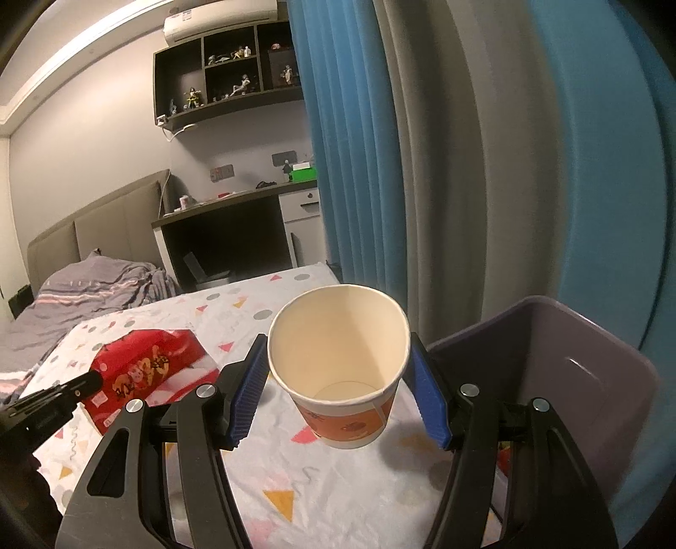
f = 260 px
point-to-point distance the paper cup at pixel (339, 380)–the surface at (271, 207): 127 centimetres
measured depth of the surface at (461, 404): 7 centimetres
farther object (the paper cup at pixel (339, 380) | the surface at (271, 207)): the surface at (271, 207)
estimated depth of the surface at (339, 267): 115 centimetres
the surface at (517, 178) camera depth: 24 centimetres
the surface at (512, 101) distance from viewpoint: 20 centimetres
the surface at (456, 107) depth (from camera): 28 centimetres
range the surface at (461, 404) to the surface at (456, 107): 37 centimetres
